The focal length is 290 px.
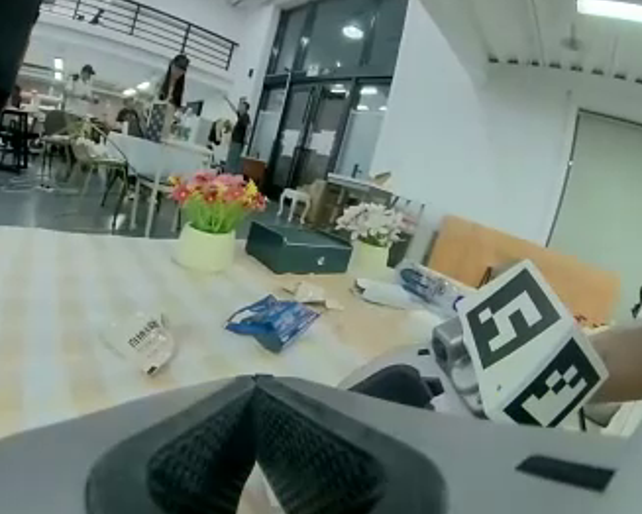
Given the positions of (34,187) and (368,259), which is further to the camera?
(34,187)

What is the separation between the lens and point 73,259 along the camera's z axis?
379 millimetres

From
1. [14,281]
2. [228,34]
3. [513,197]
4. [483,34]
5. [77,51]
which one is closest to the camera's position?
[14,281]

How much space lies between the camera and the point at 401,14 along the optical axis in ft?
13.132

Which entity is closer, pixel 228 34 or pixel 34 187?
pixel 34 187

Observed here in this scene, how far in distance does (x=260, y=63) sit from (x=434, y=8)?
4816 millimetres

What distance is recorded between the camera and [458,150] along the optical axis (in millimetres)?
3446

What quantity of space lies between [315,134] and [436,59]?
7.999 ft

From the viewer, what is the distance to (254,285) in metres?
0.550

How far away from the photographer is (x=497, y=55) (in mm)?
2801

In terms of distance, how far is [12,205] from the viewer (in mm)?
1506

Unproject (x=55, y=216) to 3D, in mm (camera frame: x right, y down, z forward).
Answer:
(-1944, -268, 1631)

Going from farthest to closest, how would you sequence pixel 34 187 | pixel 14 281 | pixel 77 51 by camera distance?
1. pixel 77 51
2. pixel 34 187
3. pixel 14 281

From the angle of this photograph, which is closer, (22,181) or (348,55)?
(22,181)

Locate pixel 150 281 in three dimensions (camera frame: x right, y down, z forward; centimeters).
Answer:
(-26.9, 4.4, 42.2)

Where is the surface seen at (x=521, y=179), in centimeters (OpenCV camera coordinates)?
(225.0, -79.4, 307.4)

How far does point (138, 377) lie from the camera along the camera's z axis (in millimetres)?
250

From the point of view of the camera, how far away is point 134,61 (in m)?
4.509

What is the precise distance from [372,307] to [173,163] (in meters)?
1.625

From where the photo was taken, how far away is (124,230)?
1841mm

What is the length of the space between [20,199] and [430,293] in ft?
9.727

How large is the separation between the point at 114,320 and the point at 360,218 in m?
0.718

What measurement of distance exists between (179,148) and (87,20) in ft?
18.637
